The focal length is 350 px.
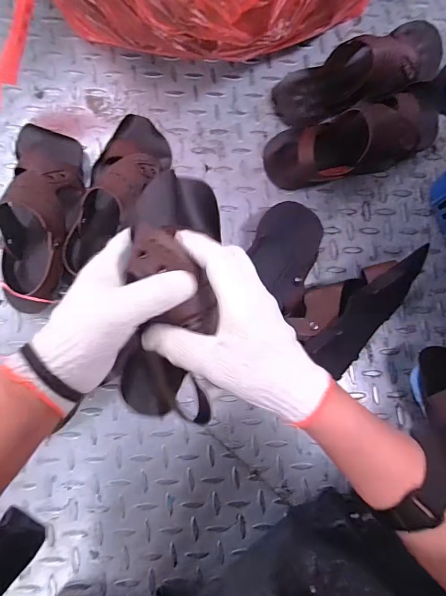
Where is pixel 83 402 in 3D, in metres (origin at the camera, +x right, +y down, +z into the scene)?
(-0.190, 0.142, 0.478)

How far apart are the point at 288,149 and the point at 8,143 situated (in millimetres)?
421

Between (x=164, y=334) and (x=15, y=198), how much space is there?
1.137ft

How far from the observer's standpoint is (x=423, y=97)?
1.871 ft

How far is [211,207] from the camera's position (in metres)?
0.31

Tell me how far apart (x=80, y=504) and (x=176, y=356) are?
35.2 centimetres

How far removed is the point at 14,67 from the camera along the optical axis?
465 mm

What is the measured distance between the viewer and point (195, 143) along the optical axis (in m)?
0.54

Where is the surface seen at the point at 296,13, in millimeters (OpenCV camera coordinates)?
(100, -388, 482)

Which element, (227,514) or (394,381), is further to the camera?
(394,381)

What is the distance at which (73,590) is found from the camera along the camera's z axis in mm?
448

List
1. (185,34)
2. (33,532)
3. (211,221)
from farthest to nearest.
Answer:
(185,34) > (211,221) > (33,532)

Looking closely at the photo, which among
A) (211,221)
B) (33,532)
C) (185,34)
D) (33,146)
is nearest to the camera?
(33,532)

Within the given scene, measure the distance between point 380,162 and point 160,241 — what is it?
44.6 cm

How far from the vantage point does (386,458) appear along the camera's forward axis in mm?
256

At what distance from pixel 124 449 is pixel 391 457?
351 mm

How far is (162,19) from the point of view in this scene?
442 millimetres

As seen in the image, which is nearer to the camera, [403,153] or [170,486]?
[170,486]

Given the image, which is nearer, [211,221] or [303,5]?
[211,221]

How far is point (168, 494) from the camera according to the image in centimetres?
47.1

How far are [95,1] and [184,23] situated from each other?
0.16 metres

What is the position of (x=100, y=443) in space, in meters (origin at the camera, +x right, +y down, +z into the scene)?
(-0.166, 0.198, 0.475)

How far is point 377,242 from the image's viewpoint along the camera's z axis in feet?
1.80
